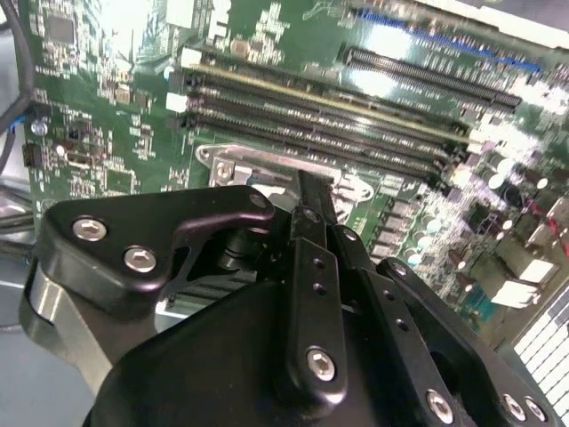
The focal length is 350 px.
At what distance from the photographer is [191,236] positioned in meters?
0.093

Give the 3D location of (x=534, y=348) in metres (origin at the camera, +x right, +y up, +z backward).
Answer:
(0.150, -0.082, -0.207)

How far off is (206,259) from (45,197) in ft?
0.517

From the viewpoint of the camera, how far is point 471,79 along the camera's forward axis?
17.6cm

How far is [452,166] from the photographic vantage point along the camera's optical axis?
0.187 m

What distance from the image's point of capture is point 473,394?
86 mm

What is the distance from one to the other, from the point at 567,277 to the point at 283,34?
0.666 feet

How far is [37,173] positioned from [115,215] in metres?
0.162

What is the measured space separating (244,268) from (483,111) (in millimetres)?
155

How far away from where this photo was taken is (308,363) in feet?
0.210

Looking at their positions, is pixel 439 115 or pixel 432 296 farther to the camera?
pixel 439 115

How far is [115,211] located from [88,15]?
0.432 ft

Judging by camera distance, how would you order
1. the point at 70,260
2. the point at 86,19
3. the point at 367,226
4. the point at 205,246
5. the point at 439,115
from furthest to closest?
the point at 367,226 > the point at 439,115 > the point at 86,19 > the point at 205,246 > the point at 70,260

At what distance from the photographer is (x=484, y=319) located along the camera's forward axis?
0.812 ft

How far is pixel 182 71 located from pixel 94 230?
0.110 meters

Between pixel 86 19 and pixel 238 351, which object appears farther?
pixel 86 19

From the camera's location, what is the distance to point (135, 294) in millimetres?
68

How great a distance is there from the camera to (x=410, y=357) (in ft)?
0.250

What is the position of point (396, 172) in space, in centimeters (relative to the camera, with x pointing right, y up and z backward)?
(6.4, 2.2, -19.9)

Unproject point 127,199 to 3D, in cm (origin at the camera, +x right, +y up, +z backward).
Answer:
(-3.8, 0.3, -8.7)

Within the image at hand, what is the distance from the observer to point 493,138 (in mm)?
192

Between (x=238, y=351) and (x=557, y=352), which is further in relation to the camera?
(x=557, y=352)

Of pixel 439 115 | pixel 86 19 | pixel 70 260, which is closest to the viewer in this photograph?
pixel 70 260
